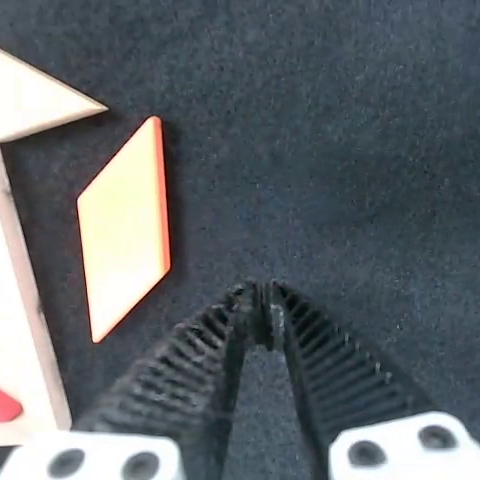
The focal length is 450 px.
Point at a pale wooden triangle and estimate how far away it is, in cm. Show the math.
Location: (26, 95)
Endpoints: (8, 141), (45, 73)
Span in the image = sqrt((45 - 8)^2 + (141 - 73)^2) = 77 px
True span ≈ 2.5 cm
Distance = focal length * true span / span in the image = 450 * 2.5 / 77 = 14.6 cm
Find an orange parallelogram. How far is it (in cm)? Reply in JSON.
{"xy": [126, 225], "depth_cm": 14.3}
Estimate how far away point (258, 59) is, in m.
0.139
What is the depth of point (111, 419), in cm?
8.3
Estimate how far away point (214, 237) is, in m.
0.151
